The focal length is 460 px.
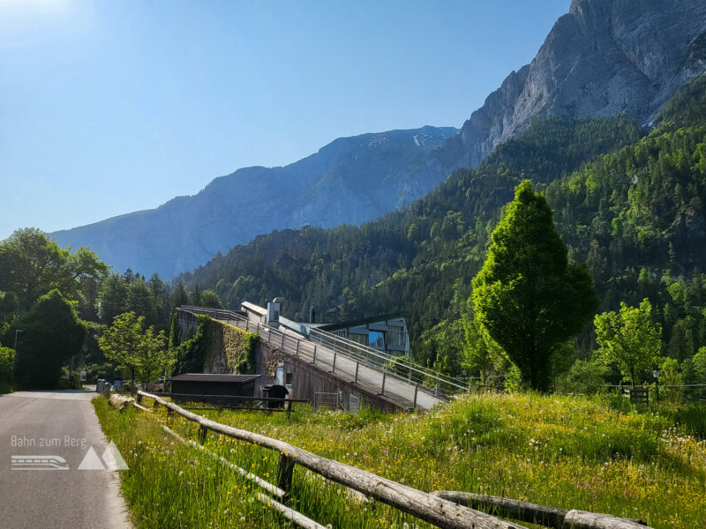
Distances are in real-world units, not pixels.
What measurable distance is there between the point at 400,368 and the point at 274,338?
1088 centimetres

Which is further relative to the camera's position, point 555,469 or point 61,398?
point 61,398

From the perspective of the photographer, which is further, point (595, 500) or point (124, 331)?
point (124, 331)

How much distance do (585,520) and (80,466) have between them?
920 centimetres

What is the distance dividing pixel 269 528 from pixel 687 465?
7.83 m

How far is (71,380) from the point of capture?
57.9 meters

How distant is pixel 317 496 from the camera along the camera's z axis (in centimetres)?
502

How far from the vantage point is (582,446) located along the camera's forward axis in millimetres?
9118

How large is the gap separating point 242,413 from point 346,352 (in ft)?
39.7

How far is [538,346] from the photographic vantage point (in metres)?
20.6

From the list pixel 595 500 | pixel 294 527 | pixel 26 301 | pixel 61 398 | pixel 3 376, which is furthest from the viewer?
pixel 26 301

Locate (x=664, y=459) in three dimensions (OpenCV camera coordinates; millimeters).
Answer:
(5716, 3597, 8539)

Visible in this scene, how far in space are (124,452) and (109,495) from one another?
2920 millimetres

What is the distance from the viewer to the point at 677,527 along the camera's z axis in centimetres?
512

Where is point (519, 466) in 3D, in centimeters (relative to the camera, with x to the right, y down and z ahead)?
(279, 340, 777)

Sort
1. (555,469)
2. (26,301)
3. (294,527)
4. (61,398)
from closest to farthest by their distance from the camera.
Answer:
(294,527) → (555,469) → (61,398) → (26,301)

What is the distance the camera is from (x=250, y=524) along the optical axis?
14.3 ft

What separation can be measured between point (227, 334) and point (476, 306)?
2447 cm

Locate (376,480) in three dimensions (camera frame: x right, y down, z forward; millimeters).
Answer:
(204, 1888, 4047)

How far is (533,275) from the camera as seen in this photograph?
2117 centimetres

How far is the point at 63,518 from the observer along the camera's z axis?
5.76m

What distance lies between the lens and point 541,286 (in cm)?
2034

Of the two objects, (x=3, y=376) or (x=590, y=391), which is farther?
(x=3, y=376)
